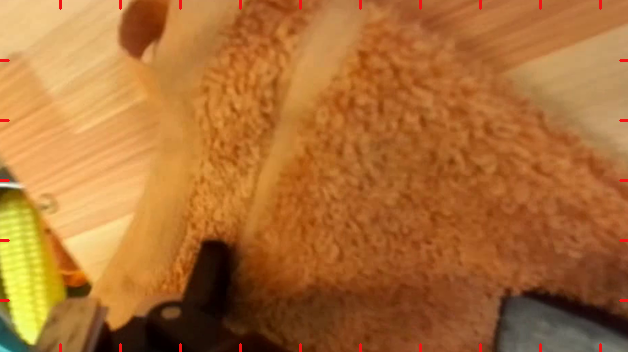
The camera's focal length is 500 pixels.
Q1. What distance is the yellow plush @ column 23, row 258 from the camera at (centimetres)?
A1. 26.8 centimeters

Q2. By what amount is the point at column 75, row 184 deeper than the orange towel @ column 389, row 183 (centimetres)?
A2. 4.6 centimeters

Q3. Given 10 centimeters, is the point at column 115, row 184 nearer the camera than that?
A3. no

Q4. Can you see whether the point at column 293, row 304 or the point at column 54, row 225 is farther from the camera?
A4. the point at column 54, row 225

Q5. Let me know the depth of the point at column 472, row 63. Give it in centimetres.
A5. 11.3 centimeters

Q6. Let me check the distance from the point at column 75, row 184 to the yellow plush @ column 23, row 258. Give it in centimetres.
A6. 13.7 centimeters

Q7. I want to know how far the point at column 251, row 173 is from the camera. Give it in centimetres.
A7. 12.9 centimeters

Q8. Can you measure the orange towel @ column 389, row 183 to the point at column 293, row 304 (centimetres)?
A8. 4.1 centimeters

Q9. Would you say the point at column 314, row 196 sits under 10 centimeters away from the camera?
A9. no

